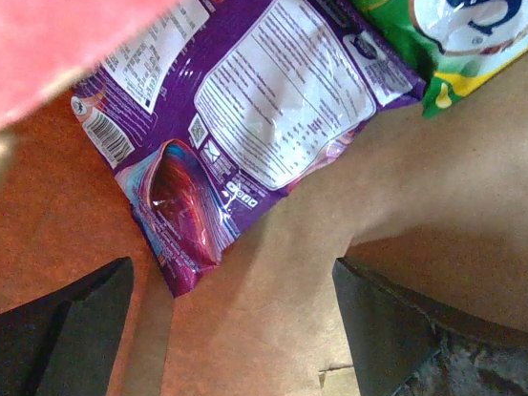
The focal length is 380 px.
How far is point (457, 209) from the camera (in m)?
0.11
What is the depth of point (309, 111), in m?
0.15
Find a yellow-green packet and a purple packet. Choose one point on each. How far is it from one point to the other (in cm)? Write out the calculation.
Yellow-green packet: pixel (461, 45), depth ~ 10.8 cm
Purple packet: pixel (241, 121), depth ~ 15.8 cm
Gap in the image plane ~ 6.5 cm
Depth gap = 15.8 - 10.8 = 5.0 cm
Distance = sqrt(gap in the image plane**2 + depth gap**2) = sqrt(6.5**2 + 5.0**2) = 8.2 cm
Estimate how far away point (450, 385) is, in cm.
7.0
